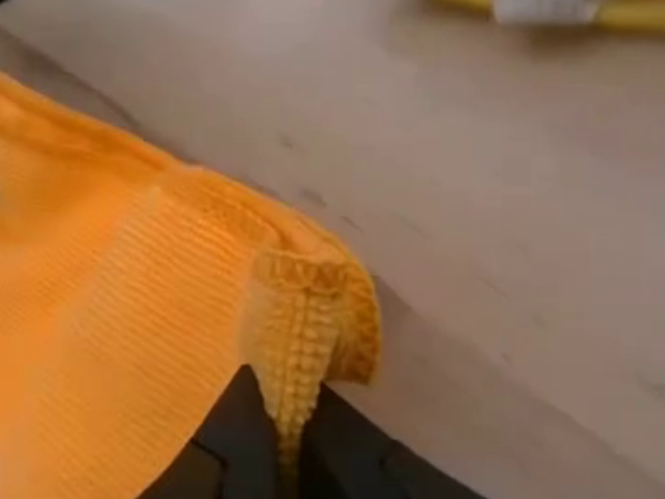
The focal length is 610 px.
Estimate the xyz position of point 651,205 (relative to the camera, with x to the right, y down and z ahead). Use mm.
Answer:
(67, -9, 142)

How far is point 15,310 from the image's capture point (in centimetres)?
15.8

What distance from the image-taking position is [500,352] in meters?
0.131

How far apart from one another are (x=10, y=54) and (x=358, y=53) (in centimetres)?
17.7

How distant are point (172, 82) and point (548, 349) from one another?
15.7 centimetres

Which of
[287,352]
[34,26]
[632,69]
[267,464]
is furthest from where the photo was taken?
[34,26]

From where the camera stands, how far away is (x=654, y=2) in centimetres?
15.8

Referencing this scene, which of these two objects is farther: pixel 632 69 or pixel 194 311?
pixel 632 69

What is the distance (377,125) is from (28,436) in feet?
0.408

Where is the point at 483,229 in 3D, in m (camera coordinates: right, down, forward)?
(0.034, -0.004, 0.149)

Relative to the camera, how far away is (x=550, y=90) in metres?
0.166

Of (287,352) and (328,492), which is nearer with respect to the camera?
(328,492)

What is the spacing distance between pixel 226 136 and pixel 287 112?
21 millimetres

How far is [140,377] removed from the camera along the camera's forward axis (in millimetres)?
133

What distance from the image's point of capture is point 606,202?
0.474 feet

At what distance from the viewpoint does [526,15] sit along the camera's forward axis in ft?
0.542

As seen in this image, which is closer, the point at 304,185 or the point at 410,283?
the point at 410,283

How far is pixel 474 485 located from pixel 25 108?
15.7cm

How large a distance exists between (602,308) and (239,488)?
95 millimetres

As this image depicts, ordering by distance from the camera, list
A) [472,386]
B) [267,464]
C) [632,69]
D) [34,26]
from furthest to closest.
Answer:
[34,26] → [632,69] → [472,386] → [267,464]

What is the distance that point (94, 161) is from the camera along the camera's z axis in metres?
0.169

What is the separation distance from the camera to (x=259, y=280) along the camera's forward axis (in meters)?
0.111

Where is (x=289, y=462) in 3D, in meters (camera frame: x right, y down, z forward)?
(-0.006, 0.030, 0.084)
